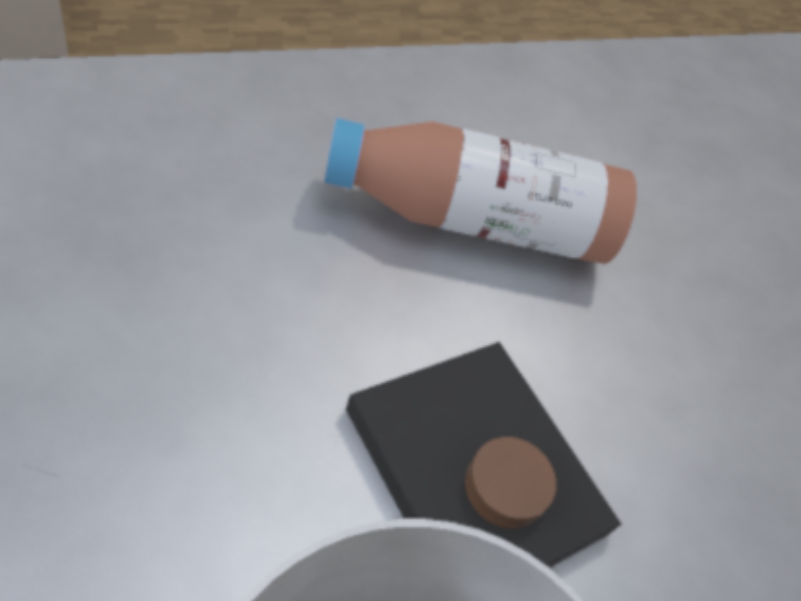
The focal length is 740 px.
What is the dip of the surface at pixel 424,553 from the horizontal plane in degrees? 90 deg
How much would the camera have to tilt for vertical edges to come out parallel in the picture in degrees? 50 deg
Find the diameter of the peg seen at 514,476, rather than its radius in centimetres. 3.2 centimetres
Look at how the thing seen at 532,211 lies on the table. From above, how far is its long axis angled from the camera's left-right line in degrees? 5 deg
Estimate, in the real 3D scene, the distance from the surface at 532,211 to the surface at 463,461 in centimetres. 12.3 centimetres
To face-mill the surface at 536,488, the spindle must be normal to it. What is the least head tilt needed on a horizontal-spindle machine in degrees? 90 deg
